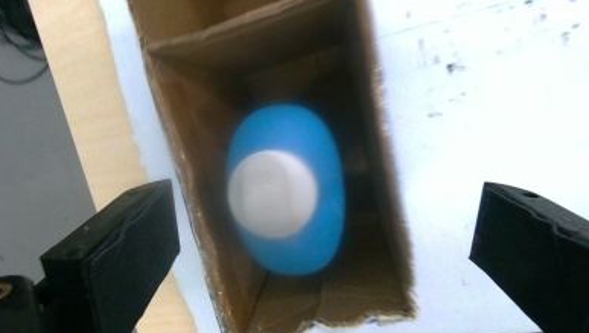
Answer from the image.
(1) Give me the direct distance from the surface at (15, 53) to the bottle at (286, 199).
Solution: 135.7 cm.
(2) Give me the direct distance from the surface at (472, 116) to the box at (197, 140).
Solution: 23.7 cm.
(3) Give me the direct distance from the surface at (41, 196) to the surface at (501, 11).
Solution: 137.5 cm.
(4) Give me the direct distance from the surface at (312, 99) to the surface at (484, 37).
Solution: 15.2 cm.
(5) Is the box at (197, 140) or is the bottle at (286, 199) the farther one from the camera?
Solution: The box.
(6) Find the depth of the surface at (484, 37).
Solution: 27.7 cm.
